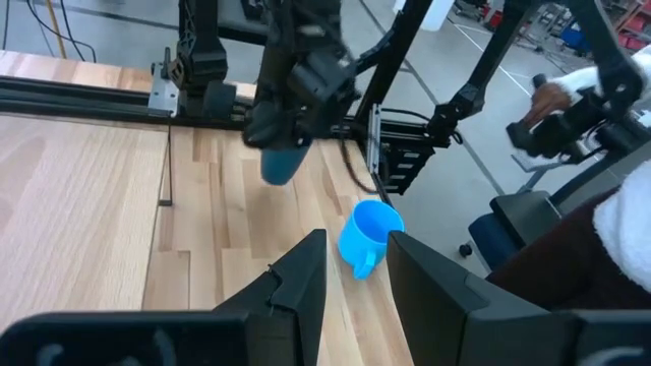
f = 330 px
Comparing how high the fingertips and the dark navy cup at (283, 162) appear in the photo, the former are lower.
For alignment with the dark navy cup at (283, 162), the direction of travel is left.
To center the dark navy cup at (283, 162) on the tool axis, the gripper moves 3 in left and 3 in down.
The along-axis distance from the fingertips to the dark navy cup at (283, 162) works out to 15 in.
